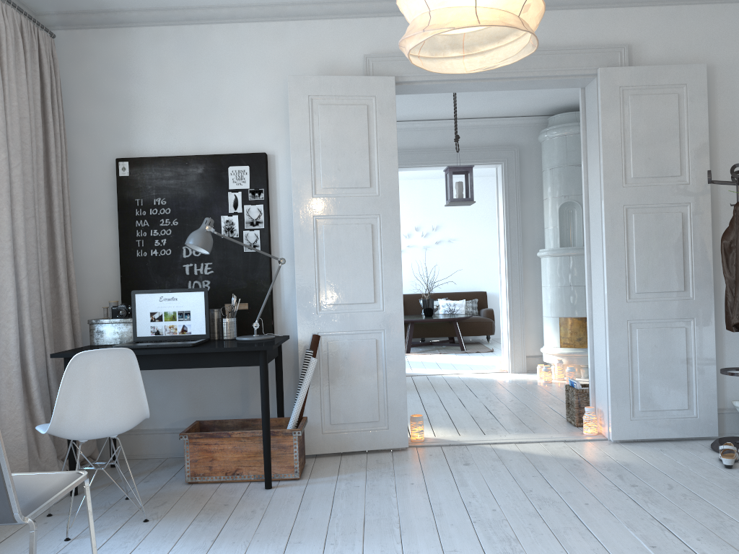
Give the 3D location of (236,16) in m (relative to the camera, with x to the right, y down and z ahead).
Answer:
(-0.84, -1.71, 4.02)

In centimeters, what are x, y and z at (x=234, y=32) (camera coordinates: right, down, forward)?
(-86, -163, 407)

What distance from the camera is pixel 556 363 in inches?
255

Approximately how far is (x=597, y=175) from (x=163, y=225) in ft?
9.13

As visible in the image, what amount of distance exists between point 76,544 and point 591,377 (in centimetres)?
324

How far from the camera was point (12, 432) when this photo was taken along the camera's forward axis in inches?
131

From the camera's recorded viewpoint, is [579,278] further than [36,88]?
Yes

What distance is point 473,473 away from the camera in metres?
3.50

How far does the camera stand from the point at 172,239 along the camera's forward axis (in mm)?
4031

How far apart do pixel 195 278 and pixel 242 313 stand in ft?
1.22

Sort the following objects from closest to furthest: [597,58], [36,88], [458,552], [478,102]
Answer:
[458,552], [36,88], [597,58], [478,102]

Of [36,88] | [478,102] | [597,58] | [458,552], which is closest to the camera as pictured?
[458,552]

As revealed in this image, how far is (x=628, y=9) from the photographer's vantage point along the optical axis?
13.3 ft

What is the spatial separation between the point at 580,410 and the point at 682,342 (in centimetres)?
86

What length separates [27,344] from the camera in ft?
11.1

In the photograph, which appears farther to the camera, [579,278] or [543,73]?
[579,278]

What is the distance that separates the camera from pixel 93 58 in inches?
161

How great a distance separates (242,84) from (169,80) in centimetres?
47

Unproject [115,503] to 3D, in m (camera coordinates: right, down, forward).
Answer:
(-1.29, 1.09, 3.23)

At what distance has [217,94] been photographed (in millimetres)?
4075

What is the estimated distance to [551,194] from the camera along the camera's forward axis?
6.68m

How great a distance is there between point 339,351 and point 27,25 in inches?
103
